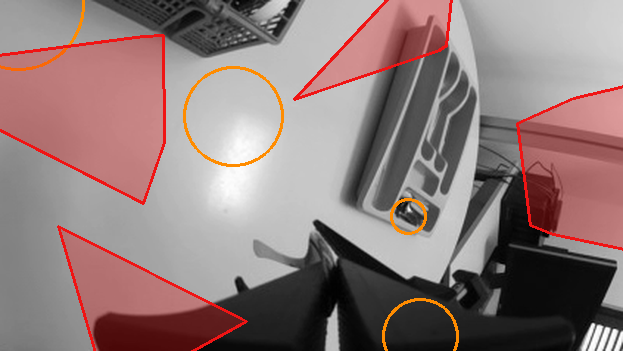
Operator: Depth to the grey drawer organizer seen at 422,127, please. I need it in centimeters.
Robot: 55.1
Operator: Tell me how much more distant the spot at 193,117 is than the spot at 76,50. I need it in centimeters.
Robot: 9.6
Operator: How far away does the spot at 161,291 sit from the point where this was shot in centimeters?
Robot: 31.9
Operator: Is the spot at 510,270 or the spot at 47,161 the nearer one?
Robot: spot at 47,161
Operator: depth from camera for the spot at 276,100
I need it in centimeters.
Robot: 38.8
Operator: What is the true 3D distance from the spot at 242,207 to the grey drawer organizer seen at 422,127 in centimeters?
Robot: 34.2
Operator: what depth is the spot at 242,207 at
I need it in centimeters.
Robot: 37.9
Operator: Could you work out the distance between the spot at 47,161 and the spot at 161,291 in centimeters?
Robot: 17.9
